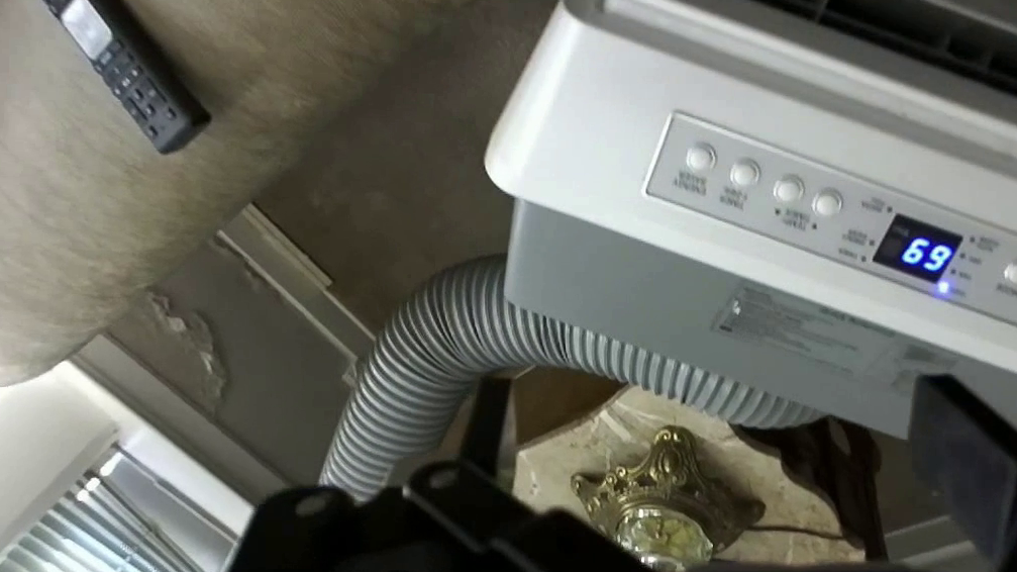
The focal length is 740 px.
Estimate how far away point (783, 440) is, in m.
0.940
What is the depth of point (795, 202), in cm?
41.0
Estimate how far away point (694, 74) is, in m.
0.387
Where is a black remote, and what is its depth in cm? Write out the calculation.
Pixel: (162, 116)
Opposite edges: (82, 50), (130, 13)
Apparent size = √((130 − 82)² + (50 − 13)²) = 61 px
True size ≈ 4.5 cm
Distance from the camera = focal length × true size / apparent size = 740 × 4.5 / 61 = 54.6 cm
